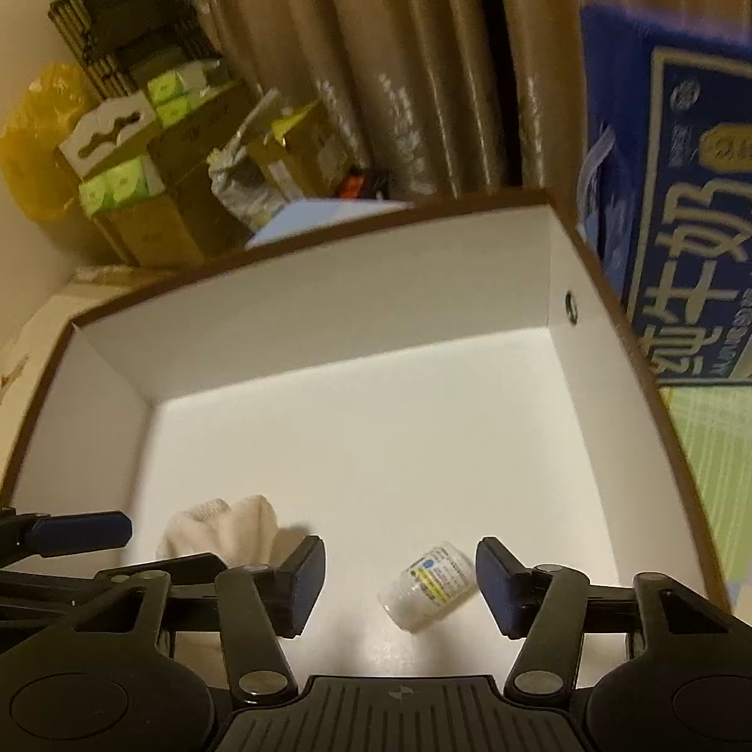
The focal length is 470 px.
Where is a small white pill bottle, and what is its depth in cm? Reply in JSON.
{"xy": [438, 580], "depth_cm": 22.5}
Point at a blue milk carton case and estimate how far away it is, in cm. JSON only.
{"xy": [741, 191], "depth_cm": 14.7}
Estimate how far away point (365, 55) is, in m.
1.067
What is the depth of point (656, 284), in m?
0.207
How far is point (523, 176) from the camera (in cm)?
118.8
